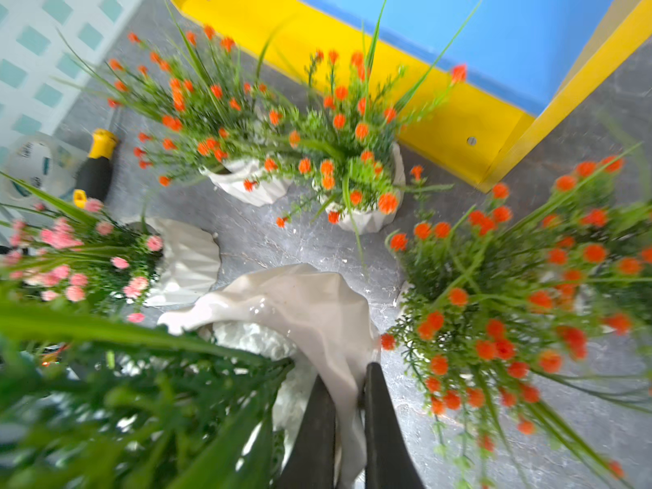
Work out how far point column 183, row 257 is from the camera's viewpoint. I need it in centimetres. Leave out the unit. 30.0
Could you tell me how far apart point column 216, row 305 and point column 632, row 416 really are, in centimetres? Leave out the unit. 36.8
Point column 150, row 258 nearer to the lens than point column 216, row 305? no
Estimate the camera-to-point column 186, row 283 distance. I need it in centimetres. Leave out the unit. 30.7
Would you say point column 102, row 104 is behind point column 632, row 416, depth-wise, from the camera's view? yes
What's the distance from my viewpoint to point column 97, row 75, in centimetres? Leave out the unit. 45.3
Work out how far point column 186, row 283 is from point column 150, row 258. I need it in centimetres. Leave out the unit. 6.5
